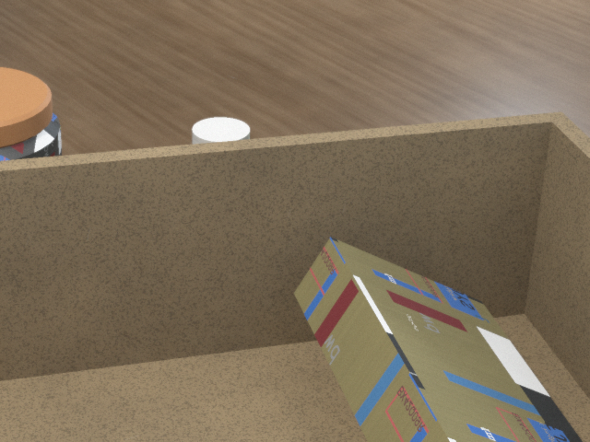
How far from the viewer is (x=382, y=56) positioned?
1049 mm

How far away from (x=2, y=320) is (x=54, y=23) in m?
0.508

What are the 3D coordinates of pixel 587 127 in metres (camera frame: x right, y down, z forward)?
(0.212, -0.068, 0.943)

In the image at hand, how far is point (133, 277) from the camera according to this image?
64.0cm

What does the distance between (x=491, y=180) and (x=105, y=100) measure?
1.248ft

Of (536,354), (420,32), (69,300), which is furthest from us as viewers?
(420,32)

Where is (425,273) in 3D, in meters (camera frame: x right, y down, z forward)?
(0.069, 0.028, 0.687)

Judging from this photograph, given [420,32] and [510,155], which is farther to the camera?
[420,32]

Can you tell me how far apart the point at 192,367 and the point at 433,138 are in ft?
0.555

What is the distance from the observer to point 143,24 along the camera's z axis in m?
1.094

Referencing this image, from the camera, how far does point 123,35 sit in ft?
3.512

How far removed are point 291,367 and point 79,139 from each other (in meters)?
0.304

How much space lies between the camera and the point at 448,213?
67.2cm

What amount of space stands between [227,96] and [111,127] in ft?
0.327

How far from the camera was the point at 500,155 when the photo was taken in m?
0.663

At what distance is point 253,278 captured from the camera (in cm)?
65.9

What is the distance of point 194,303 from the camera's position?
65.7 cm

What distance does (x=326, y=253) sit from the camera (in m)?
0.625

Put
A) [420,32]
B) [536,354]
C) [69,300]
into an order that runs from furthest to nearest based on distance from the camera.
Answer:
[420,32] > [536,354] > [69,300]

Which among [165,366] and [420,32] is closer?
[165,366]

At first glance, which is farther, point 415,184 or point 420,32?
point 420,32

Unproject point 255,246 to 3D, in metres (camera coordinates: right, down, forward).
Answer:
(-0.020, 0.013, 0.650)

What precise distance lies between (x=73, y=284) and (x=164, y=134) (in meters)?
0.291
